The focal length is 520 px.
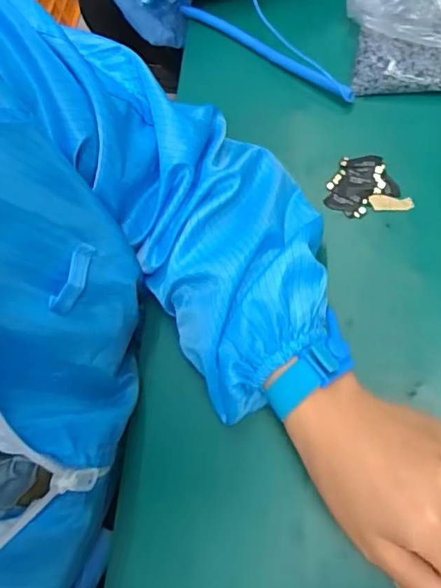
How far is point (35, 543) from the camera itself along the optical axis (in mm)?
316

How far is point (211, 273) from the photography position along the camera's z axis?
352mm

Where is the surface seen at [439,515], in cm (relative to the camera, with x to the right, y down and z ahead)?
(12.1, 11.2, 30.0)

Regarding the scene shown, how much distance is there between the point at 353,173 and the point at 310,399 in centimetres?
19.6

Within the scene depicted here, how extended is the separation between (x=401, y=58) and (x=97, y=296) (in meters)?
0.335

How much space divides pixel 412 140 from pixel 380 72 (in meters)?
0.073

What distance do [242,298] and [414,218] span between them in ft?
0.580

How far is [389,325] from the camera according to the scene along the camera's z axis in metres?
0.408

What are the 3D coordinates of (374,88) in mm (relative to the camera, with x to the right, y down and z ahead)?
(148, -198, 445)

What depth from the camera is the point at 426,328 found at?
400mm

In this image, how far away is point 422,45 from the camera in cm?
42.5

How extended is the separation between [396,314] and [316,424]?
119 millimetres

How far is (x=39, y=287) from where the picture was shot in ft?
0.993

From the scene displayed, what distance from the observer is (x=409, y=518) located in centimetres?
30.6

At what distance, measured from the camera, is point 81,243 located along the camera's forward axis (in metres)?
0.312

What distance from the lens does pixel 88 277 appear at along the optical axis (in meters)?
0.325

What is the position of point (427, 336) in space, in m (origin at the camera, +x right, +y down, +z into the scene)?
(0.162, 0.028, 0.399)
